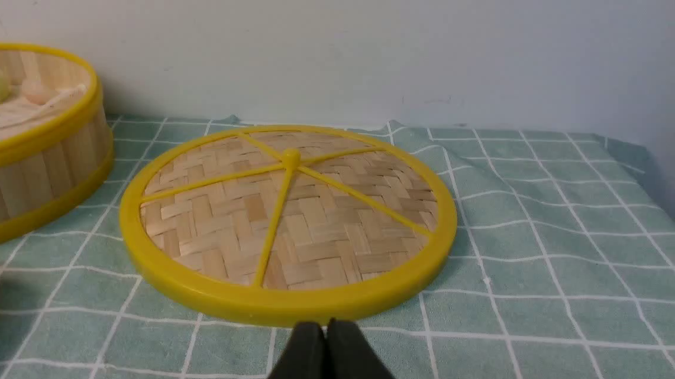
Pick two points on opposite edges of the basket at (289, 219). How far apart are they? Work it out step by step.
Physical size ≈ 24.1 cm
Edge pixels: (120, 226), (455, 226)
Size in the image = 455 − 120 = 335 px
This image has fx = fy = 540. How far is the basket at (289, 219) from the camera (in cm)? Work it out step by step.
Depth = focal length × physical size ÷ size in the image = 540 × 24.1 ÷ 335 = 38.8 cm
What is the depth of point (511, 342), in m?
0.318
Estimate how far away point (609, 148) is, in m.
0.543
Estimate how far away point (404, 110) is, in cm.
55.9
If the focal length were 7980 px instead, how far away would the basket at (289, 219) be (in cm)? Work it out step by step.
Depth = focal length × physical size ÷ size in the image = 7980 × 24.1 ÷ 335 = 574.1 cm
